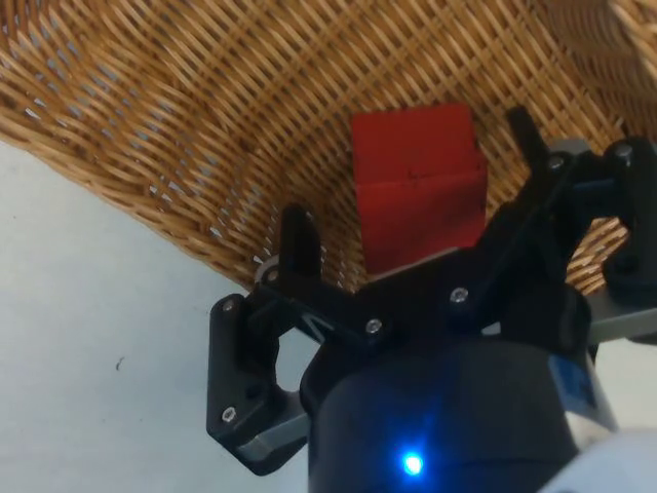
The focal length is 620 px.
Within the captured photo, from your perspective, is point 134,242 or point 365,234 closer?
point 365,234

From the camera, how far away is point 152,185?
25.0cm

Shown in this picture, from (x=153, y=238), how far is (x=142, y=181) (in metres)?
0.095

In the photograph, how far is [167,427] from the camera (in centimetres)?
46.8

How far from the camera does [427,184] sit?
236 mm

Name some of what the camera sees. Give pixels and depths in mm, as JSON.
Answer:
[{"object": "cube", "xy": [416, 185], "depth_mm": 236}]

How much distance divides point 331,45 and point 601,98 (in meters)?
0.121

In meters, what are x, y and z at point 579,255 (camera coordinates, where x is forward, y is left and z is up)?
(0.319, -0.126, 0.001)

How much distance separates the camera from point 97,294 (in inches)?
14.39

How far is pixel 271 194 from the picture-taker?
28.8cm

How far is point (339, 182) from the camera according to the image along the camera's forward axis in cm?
30.1

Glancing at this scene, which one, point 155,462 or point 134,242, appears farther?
point 155,462

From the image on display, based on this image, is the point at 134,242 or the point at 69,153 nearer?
the point at 69,153

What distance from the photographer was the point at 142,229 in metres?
0.332

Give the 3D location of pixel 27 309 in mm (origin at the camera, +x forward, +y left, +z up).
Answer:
(373, 180, -31)

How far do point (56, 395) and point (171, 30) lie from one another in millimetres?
295

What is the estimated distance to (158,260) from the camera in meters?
0.348

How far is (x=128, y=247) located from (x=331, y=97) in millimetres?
146
